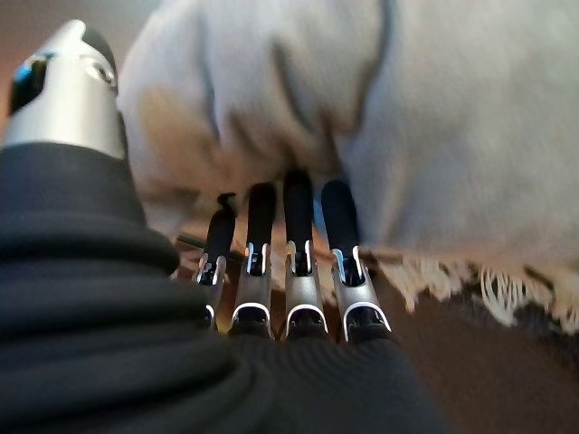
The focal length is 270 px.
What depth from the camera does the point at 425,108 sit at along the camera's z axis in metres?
0.073

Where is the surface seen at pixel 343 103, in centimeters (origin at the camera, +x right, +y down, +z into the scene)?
(2.3, -3.4, 7.8)

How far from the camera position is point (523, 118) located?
0.072m

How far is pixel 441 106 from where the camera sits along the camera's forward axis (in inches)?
2.83

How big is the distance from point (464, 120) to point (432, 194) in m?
0.023

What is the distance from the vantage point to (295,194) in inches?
4.01

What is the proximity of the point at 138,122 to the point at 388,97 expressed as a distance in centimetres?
7.8

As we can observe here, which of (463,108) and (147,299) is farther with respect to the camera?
(463,108)

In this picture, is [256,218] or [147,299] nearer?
[147,299]

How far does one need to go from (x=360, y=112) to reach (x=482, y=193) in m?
0.045

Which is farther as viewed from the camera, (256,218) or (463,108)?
(256,218)

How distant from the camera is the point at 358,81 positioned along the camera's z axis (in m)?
0.075

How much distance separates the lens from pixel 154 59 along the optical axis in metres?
0.084

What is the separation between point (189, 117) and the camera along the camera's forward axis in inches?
3.45

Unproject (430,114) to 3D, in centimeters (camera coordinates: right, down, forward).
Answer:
(4.5, -2.9, 7.3)

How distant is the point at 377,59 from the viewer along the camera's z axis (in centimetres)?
7.1
